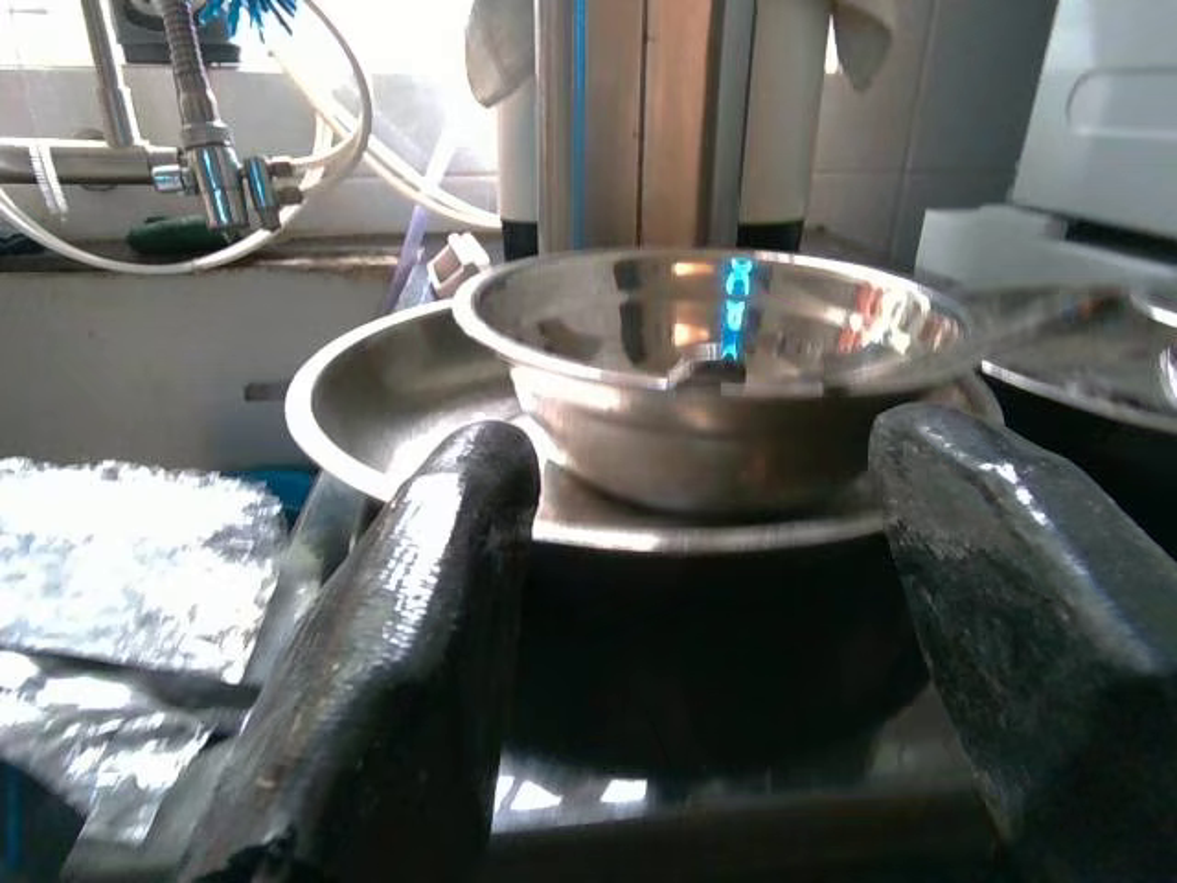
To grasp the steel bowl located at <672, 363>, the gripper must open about 10 centimetres.
